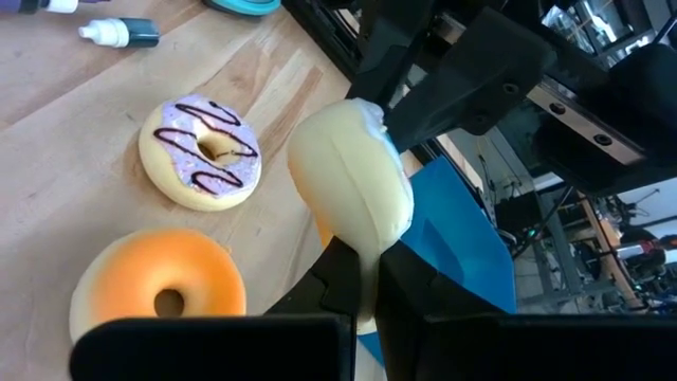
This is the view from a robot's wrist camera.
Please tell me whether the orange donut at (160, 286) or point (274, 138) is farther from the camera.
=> point (274, 138)
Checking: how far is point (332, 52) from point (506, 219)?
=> 327.2 cm
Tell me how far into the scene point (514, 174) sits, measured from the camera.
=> 477.6 cm
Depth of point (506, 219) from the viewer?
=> 326.2 cm
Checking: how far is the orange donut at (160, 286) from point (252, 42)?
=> 26.9 cm
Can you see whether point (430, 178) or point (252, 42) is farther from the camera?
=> point (430, 178)
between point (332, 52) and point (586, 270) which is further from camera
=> point (586, 270)
